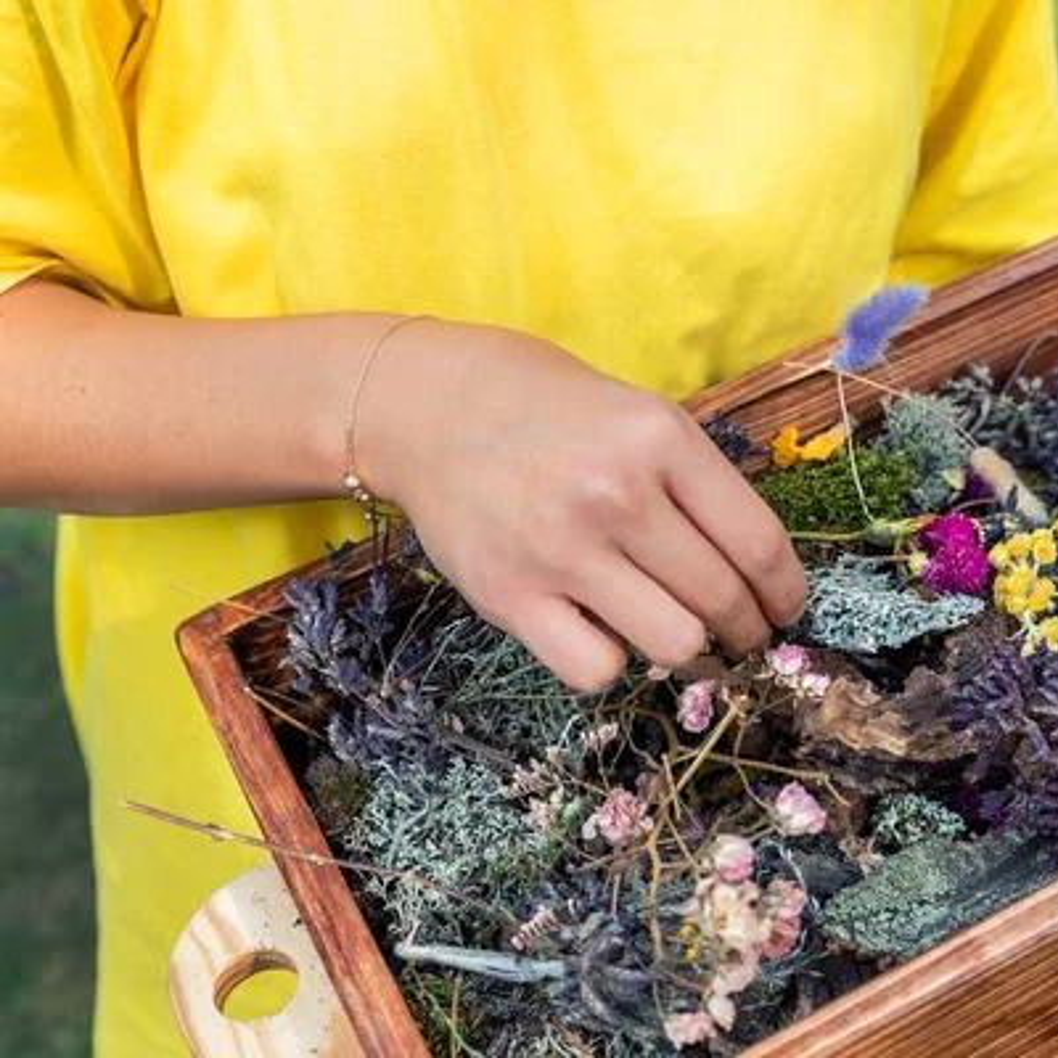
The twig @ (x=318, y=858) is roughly 0.3 cm across.
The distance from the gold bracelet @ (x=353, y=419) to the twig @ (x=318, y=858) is 13.4 cm.
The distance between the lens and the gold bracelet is 75.6 cm.
